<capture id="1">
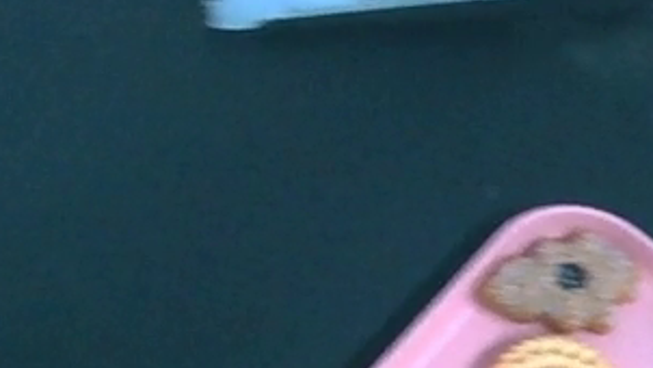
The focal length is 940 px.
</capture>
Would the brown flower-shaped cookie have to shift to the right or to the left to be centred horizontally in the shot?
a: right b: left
b
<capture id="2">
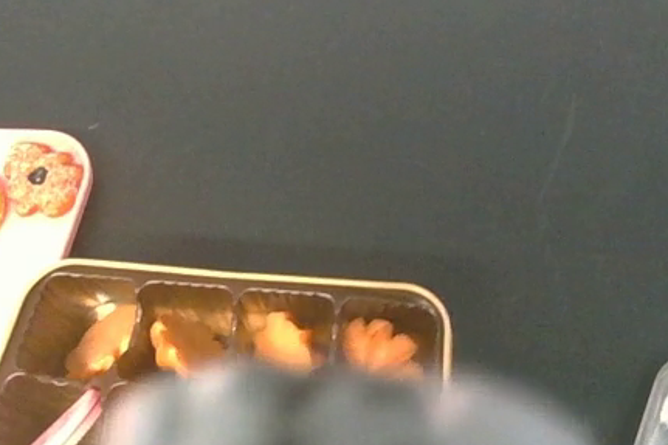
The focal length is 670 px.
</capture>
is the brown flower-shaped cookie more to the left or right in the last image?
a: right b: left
b
